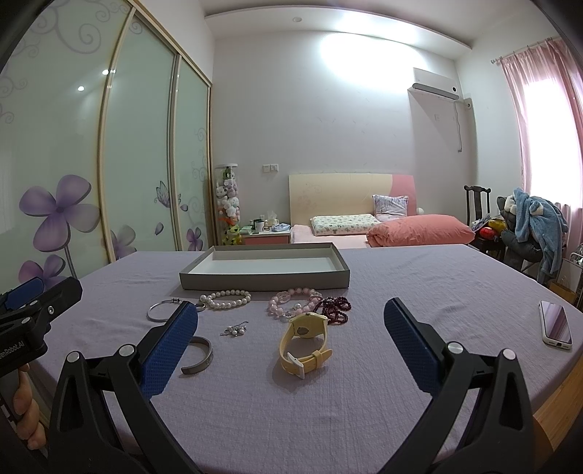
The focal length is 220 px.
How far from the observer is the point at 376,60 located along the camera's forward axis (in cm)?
206.9

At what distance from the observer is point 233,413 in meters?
0.152

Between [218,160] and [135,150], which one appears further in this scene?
[218,160]

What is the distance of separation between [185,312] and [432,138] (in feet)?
10.342

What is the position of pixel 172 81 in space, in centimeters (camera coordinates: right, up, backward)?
(-99.7, 130.7, -136.1)

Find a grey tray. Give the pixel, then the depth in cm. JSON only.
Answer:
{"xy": [262, 281], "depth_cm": 39.5}

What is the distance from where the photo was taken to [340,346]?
0.808 feet

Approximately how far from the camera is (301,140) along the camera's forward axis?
233.9 cm

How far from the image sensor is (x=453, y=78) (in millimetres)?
2016

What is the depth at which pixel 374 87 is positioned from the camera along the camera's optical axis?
7.115 feet

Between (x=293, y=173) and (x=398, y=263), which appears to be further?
(x=293, y=173)

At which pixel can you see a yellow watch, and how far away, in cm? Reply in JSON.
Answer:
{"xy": [304, 343], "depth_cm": 25.7}

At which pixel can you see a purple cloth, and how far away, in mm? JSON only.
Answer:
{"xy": [401, 277], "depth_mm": 419}

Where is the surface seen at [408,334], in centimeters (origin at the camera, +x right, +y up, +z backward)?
(4.8, -4.0, -7.7)

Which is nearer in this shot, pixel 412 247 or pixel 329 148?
pixel 412 247

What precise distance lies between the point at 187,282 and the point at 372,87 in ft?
9.394

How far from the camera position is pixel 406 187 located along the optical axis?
92.20 inches

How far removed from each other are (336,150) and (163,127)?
1782mm

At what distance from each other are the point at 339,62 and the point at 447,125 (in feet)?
5.463

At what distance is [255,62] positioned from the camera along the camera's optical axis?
83.60 inches
